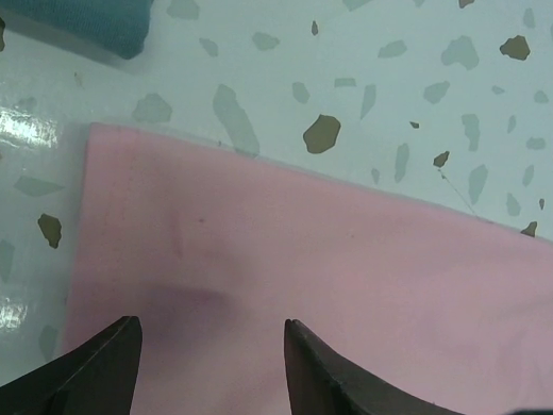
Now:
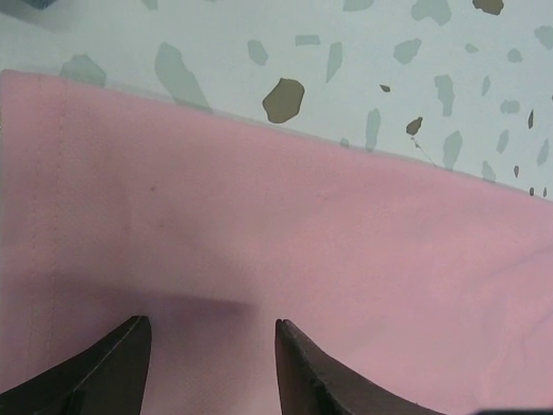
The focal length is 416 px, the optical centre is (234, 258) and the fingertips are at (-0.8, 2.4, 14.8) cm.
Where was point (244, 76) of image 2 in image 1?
[288, 113]
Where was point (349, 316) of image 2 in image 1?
[371, 340]
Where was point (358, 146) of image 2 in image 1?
[388, 177]
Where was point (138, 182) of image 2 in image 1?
[190, 214]
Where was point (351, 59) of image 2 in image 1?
[384, 99]
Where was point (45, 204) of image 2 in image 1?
[112, 229]
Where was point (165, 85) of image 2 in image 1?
[220, 119]
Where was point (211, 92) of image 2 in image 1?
[259, 126]
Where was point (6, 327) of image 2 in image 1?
[75, 318]
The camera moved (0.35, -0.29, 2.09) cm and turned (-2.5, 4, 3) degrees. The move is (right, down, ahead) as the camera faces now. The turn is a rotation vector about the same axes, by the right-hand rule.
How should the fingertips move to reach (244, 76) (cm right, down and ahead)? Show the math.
Same point in image 1: (288, 113)
Lens distortion: small
Corrected for the turn = (288, 113) rotated by (2.5, -4, -3) degrees = (251, 91)
Shift in y = 91 - 76 = 15 px
Pixels from centre = 91 - 258 = -167 px
Depth = (focal length · move down - pixels from centre · move ahead) / shift = (416 · (-0.29) - (-167) · 2.09) / 15 = (-120.64 - (-349.03)) / 15 = 228.39 / 15 = 15.2 cm
Right of the camera = (x - centre x) · depth / focal length = (244 - 234) · 15.2 / 416 = 0.4 cm
Down from the camera = (y - centre y) · depth / focal length = (76 - 258) · 15.2 / 416 = -6.7 cm
Offset = (right, down, depth) - fingertips = (0.4, -6.7, 15.2) - (-0.8, 2.4, 14.8) = (1.2, -9.1, 0.4) cm
Would closing now pinch that exact spot? no
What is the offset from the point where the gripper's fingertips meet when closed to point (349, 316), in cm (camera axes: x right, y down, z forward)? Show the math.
Same point in image 1: (371, 340)
Lens distortion: small
Corrected for the turn = (371, 340) rotated by (2.5, -4, -3) degrees = (342, 314)
Shift in x = 342 - 349 = -7 px, too small to triangulate
Estimated depth ≈ 19.1 cm
Right of the camera = (x - centre x) · depth / focal length = (349 - 234) · 19.1 / 416 = 5.3 cm
Down from the camera = (y - centre y) · depth / focal length = (316 - 258) · 19.1 / 416 = 2.7 cm
Offset = (right, down, depth) - fingertips = (5.3, 2.7, 19.1) - (-0.8, 2.4, 14.8) = (6.1, 0.3, 4.3) cm
Would closing now pinch that exact spot? no
